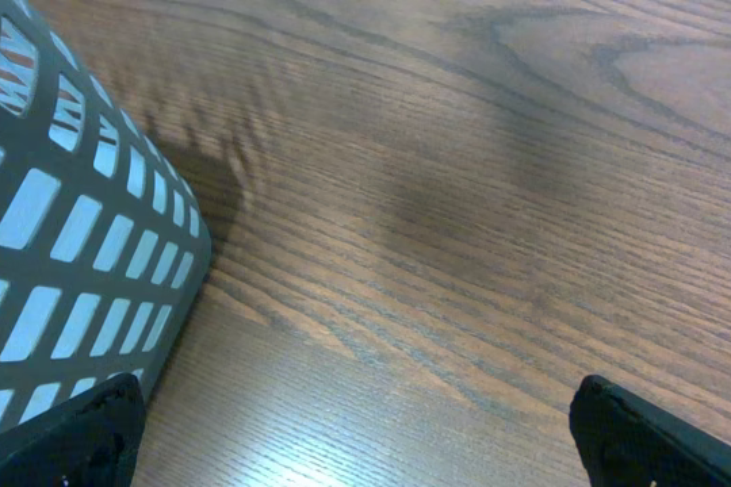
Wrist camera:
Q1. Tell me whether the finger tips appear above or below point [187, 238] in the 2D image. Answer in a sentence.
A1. In the 2D image, the finger tips are below point [187, 238].

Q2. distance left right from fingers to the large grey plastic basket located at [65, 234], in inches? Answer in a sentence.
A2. The horizontal offset in the image from the tool tip to the large grey plastic basket located at [65, 234] is 3.9 in left.

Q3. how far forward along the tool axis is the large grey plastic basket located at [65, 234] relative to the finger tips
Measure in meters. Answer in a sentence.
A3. Looking down the gripper's axis, the fingertips are behind the large grey plastic basket located at [65, 234] by 0.065 m.

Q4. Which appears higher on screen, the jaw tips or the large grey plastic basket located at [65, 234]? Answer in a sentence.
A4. The large grey plastic basket located at [65, 234] is higher in the frame.

